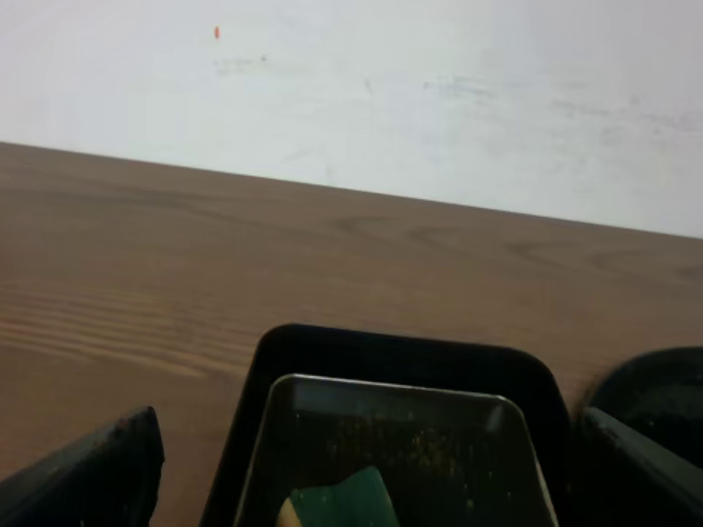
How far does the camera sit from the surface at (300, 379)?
33 cm.
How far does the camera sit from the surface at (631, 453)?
7 cm.
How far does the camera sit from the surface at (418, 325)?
40 cm.
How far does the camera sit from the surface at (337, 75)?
54 cm.
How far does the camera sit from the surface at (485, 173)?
59 cm.
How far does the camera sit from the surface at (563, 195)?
59 cm.
